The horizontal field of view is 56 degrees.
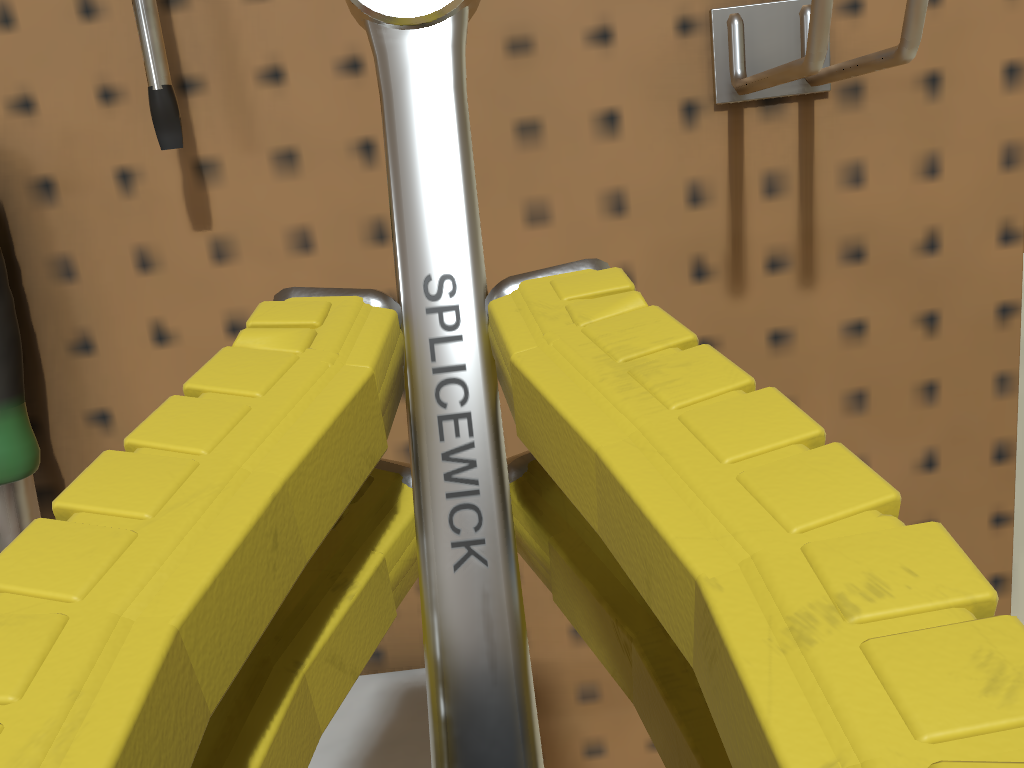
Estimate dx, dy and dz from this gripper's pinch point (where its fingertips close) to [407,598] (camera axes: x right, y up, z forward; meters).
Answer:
(-0.029, -0.072, 0.198)

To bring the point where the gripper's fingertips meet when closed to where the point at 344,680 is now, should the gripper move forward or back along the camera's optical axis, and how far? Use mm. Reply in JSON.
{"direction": "back", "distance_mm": 18}

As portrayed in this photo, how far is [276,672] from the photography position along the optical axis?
0.118 m

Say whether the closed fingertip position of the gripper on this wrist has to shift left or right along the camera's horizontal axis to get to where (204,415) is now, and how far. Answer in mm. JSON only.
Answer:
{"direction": "left", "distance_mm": 27}

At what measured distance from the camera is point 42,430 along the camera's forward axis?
323 mm

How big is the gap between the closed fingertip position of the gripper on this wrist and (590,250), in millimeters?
175

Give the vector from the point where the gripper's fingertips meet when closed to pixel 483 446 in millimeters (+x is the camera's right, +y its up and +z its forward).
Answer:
(4, -4, -14)

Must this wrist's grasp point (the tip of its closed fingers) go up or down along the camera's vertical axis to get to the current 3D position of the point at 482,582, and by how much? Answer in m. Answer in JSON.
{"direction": "down", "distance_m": 0.022}

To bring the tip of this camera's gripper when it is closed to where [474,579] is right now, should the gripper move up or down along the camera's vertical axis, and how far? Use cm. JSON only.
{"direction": "down", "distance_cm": 2.2}

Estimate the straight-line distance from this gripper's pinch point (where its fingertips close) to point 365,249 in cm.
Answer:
17.4

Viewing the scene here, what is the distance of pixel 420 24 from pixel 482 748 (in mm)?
101

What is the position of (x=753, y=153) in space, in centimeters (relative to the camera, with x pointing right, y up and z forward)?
(7.6, 7.3, 30.5)

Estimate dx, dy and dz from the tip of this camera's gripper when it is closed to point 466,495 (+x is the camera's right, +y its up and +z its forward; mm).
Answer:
(2, -10, -15)

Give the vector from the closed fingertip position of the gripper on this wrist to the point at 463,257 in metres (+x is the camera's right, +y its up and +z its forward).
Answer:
(0.001, 0.023, -0.011)

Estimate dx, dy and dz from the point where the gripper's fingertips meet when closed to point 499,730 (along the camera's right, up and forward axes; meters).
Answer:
(0.006, -0.041, -0.019)

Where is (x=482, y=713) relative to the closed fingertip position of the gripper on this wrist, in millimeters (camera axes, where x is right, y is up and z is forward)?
(4, -39, -18)

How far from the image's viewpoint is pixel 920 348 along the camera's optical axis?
32.5cm

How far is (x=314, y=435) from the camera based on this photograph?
10.8 cm
